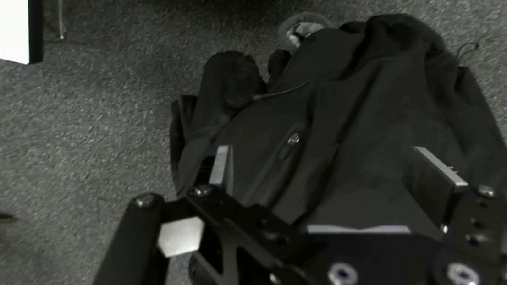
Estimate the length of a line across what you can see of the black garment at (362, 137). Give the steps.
True size ≈ 39.3 cm
Edge pixels: (177, 183), (488, 106)
Size in the image = √((488 − 177)² + (183 − 106)²) = 320 px
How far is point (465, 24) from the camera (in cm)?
104.1
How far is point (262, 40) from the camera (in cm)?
106.1
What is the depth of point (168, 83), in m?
1.112
